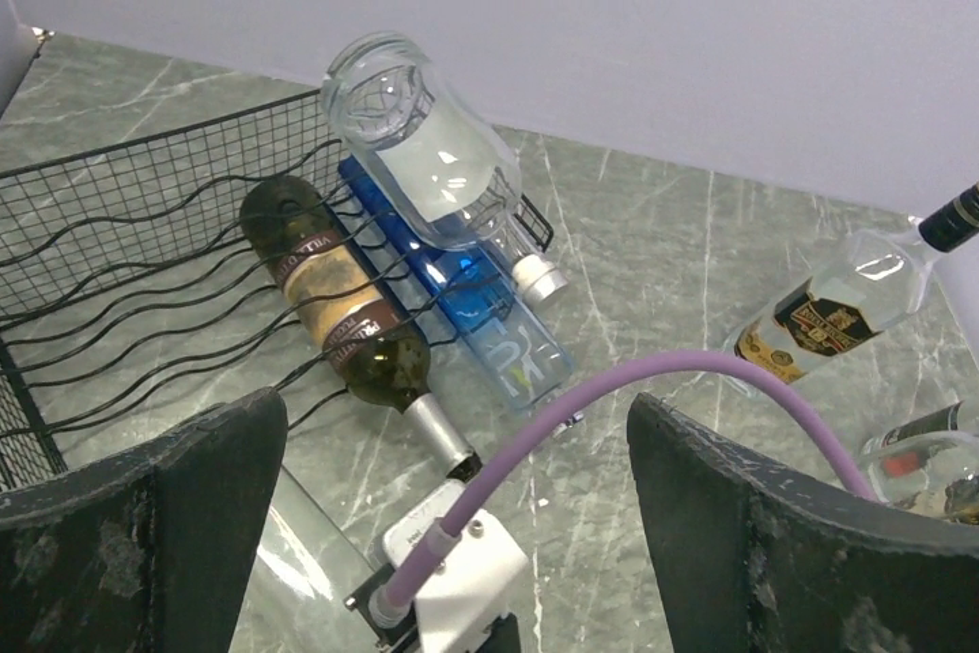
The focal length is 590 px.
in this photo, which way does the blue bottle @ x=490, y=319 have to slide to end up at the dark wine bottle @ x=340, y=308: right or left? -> Left
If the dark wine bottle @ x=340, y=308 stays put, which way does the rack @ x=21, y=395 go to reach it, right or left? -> Right
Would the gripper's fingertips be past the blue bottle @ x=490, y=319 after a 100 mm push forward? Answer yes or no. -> No
